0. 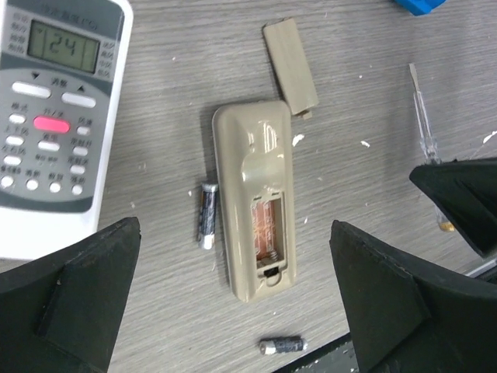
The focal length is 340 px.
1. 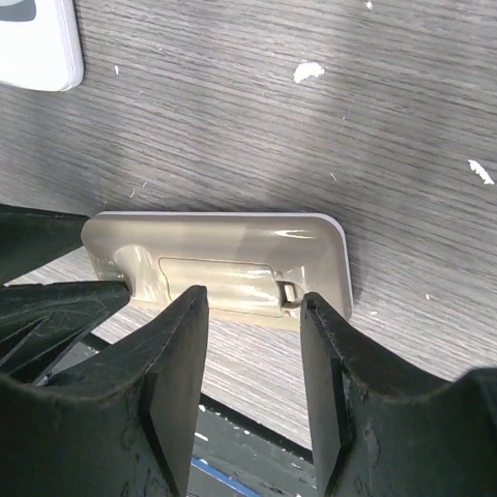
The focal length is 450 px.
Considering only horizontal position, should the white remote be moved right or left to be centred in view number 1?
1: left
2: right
2
